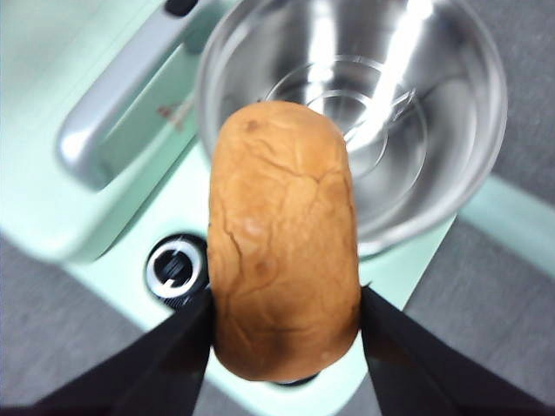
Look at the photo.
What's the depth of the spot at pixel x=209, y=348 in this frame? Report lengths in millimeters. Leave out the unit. 114
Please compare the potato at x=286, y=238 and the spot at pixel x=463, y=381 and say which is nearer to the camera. spot at pixel x=463, y=381
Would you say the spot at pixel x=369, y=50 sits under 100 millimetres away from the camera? no
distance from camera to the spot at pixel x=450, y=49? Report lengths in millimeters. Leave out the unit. 207
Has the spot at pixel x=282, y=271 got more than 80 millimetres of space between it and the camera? yes
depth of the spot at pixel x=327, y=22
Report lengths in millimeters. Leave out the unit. 227
